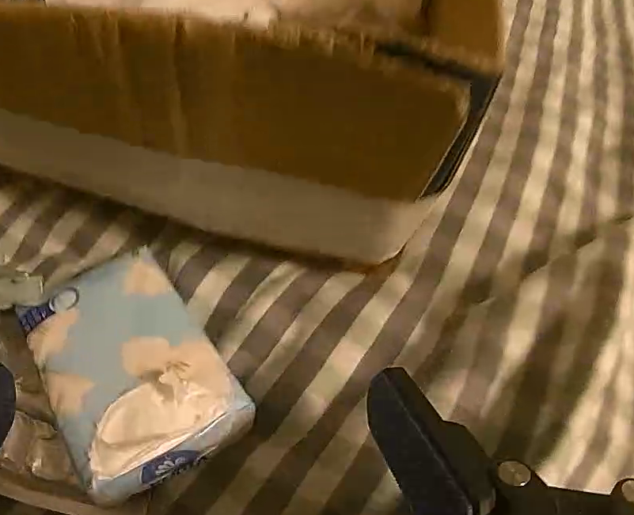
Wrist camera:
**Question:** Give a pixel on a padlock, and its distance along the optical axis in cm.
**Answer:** I don't see any padlock in this image.

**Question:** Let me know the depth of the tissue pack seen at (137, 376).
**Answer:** 12.7cm

